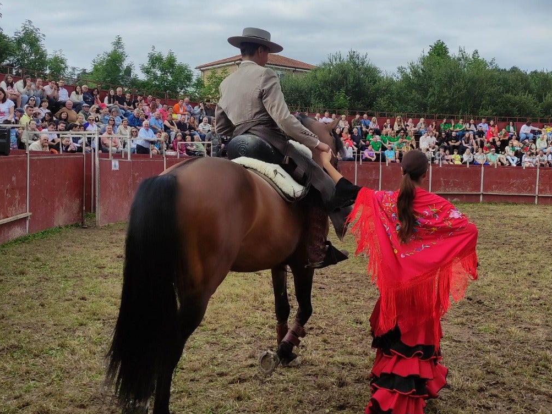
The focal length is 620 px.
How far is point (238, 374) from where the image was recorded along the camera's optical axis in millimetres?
4822

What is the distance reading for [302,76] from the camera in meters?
46.8

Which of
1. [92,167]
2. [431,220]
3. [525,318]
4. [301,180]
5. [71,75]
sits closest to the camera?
[431,220]

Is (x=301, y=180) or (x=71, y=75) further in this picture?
(x=71, y=75)

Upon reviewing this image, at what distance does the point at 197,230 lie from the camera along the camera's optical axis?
3.73 meters

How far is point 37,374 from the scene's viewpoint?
4739 millimetres

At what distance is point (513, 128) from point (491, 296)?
70.8 feet

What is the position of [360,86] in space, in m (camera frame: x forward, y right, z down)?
(45.60, 6.32, -8.99)

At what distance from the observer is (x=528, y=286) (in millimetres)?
7741

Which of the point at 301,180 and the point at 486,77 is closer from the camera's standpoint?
the point at 301,180

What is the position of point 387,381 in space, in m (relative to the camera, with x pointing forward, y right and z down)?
(3.96, 0.70, 1.10)

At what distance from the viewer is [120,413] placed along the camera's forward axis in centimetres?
418

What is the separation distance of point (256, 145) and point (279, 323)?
1.55 m

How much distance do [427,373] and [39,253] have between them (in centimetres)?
689

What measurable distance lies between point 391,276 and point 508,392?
1.49 meters

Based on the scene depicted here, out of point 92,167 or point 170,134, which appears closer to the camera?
point 92,167

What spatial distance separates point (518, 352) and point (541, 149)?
1985 cm

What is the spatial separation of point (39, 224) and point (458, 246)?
9143 millimetres

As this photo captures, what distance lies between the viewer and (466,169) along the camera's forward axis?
64.9 ft

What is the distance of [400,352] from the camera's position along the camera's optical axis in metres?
3.94

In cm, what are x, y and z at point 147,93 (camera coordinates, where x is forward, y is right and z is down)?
(2844, -590, -522)

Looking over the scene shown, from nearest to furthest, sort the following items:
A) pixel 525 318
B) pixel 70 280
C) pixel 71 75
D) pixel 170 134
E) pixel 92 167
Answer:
pixel 525 318 → pixel 70 280 → pixel 92 167 → pixel 170 134 → pixel 71 75

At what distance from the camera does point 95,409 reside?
4167 millimetres
